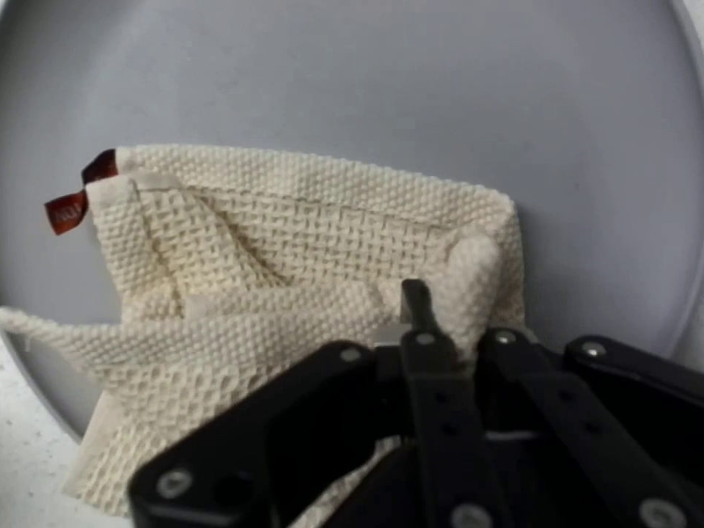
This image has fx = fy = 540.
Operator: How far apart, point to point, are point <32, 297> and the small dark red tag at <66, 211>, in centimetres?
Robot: ~3.7 centimetres
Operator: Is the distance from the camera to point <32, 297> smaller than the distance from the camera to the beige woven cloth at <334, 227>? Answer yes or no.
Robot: no
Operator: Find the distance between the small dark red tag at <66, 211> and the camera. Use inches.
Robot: ~8.2 inches
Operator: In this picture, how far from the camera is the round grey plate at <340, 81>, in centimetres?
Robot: ~19.4 centimetres
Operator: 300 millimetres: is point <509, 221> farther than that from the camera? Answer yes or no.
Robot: no
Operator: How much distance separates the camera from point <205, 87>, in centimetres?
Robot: ~19.9 centimetres
